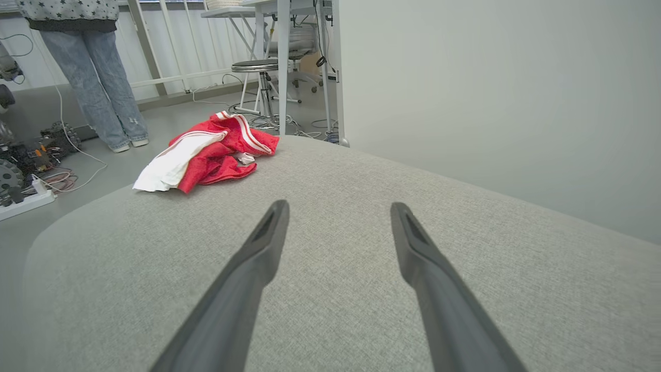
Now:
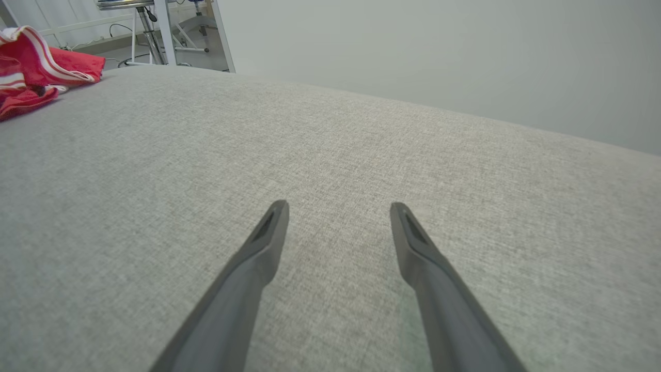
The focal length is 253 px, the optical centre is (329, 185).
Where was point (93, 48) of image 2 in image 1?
[208, 92]
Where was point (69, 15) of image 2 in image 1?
[195, 66]
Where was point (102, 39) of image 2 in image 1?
[216, 85]
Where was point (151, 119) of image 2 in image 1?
[346, 206]
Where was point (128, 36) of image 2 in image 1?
[236, 84]
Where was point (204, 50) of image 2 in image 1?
[298, 101]
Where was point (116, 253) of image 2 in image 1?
[395, 334]
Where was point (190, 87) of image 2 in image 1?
[355, 173]
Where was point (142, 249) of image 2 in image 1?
[413, 335]
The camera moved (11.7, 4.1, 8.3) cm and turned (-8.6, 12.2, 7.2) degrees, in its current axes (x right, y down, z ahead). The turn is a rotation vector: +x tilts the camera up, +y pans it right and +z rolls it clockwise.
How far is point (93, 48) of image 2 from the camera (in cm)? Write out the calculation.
Same point in image 1: (208, 92)
Lens distortion: too large to triangulate
Depth by eye ≈ 223.9 cm
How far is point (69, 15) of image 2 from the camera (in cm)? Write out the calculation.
Same point in image 1: (195, 66)
Lens distortion: too large to triangulate
Depth by eye ≈ 207.2 cm
